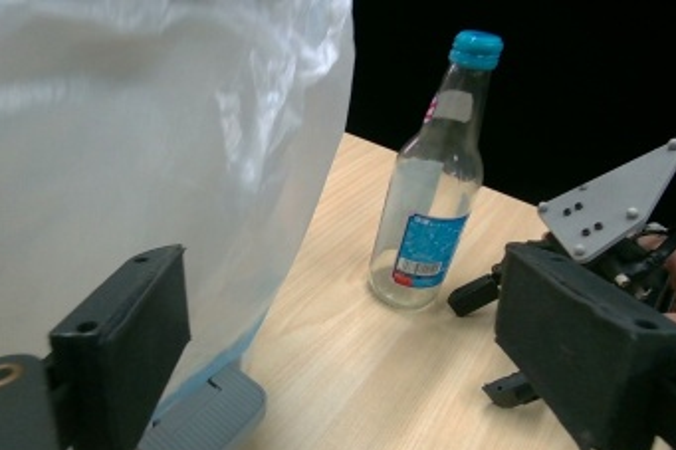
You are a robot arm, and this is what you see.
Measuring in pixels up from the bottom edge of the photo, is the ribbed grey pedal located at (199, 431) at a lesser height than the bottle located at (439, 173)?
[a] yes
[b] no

a

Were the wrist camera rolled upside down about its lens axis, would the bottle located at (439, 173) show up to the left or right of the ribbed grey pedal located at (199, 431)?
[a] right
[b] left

b

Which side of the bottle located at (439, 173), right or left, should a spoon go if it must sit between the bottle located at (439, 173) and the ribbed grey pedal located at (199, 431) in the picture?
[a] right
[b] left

b

